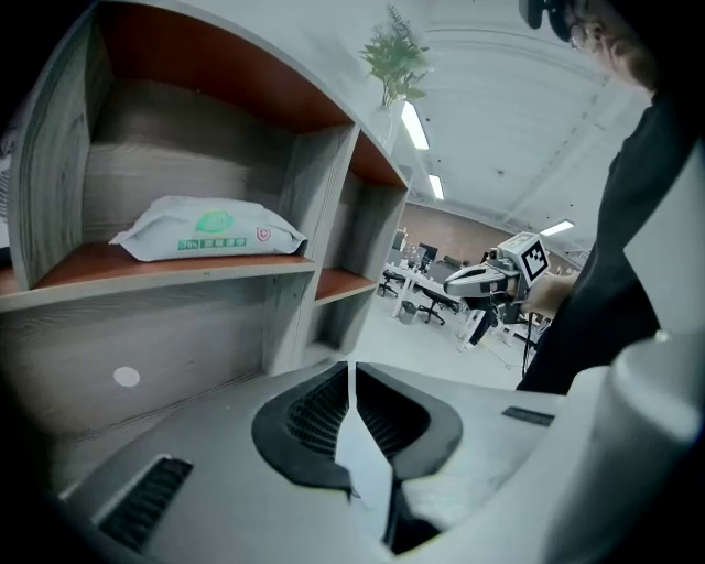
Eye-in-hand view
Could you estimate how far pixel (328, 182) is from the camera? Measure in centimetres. About 20.6 centimetres.
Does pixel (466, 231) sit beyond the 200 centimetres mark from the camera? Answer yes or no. Yes.
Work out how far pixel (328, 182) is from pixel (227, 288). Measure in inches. About 9.6 inches.
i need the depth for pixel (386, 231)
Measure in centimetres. About 43.2 centimetres.
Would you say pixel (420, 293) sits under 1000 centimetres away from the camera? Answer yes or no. Yes.
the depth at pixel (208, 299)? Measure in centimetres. About 23.2 centimetres.
